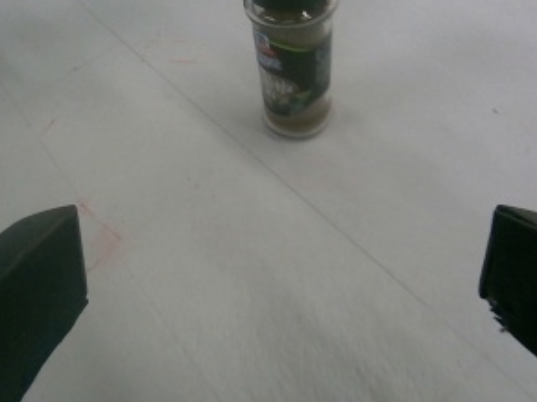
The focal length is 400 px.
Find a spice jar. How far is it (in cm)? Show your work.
Location: (290, 61)
Opposite edges: (257, 56), (331, 56)
Size in the image = 331 - 257 = 74 px
Actual size ≈ 3.6 cm
Distance = focal length * actual size / size in the image = 400 * 3.6 / 74 = 19.5 cm
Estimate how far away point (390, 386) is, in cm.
15.8
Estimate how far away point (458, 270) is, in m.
0.179
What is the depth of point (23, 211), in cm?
23.4
